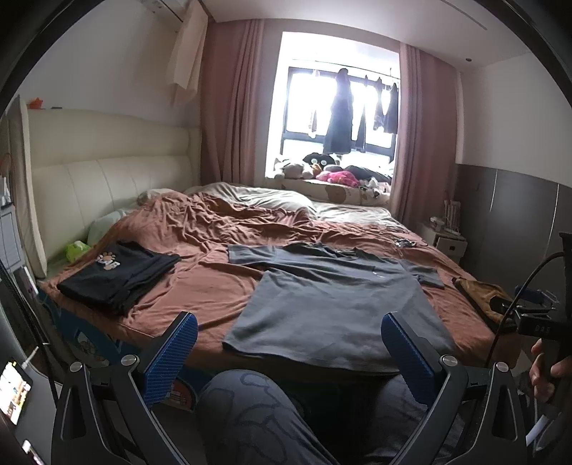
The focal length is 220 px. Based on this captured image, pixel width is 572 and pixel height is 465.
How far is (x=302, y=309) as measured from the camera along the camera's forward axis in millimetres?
483

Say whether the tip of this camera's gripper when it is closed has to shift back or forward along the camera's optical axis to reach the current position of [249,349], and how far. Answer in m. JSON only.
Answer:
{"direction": "forward", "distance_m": 0.219}

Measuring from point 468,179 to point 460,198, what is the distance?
0.206 m

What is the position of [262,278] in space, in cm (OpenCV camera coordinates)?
(-6.7, 8.3, 59.2)

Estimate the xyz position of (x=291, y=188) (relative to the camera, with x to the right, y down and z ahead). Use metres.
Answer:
(0.042, -0.509, 1.855)

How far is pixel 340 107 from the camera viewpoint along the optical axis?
1831 mm

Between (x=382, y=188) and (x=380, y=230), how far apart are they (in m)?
0.948

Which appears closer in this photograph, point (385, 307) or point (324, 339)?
point (324, 339)

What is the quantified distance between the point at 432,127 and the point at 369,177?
0.810m

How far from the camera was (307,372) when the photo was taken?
1.105 feet

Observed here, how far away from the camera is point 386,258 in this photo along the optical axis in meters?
0.830

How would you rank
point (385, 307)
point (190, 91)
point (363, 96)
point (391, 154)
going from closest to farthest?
point (385, 307) → point (190, 91) → point (363, 96) → point (391, 154)

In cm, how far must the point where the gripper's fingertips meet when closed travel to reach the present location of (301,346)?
28.2

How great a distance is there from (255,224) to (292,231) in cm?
17.5

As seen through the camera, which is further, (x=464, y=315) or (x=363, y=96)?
(x=363, y=96)

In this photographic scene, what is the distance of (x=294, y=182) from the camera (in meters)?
1.836

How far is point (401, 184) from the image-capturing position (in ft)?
5.332

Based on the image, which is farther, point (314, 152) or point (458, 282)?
point (314, 152)

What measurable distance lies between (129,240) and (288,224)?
0.742m

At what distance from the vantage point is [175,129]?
1.267 metres

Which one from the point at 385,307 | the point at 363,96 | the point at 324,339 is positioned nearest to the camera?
the point at 324,339

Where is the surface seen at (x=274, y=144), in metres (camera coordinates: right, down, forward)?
(-0.120, -0.998, 1.969)

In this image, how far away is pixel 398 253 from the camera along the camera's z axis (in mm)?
882

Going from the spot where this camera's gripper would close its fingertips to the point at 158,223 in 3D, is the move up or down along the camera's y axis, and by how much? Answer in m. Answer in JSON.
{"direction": "up", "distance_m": 0.128}

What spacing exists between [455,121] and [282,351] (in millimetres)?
2354

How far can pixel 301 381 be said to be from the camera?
340mm

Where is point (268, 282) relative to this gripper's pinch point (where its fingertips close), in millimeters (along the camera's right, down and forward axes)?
(-48, 57, 446)
